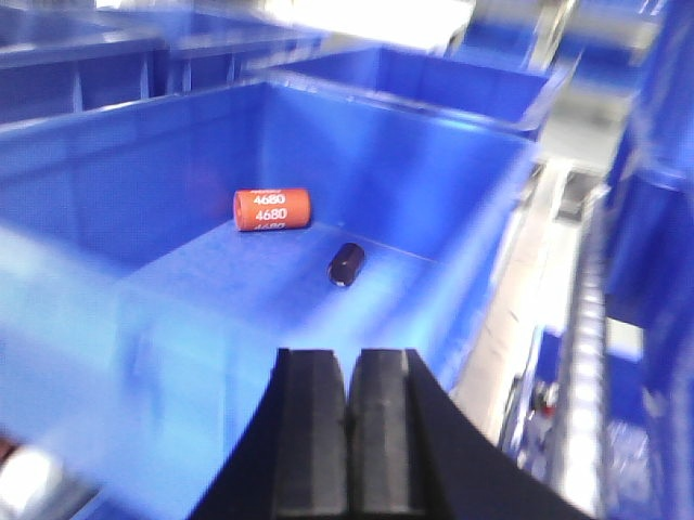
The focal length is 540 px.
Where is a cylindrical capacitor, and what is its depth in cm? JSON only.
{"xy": [347, 265], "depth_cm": 53.2}
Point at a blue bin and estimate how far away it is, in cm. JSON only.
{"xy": [130, 161], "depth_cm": 45.4}
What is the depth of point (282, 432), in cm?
8.3
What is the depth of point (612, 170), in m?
0.780
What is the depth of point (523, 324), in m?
0.483
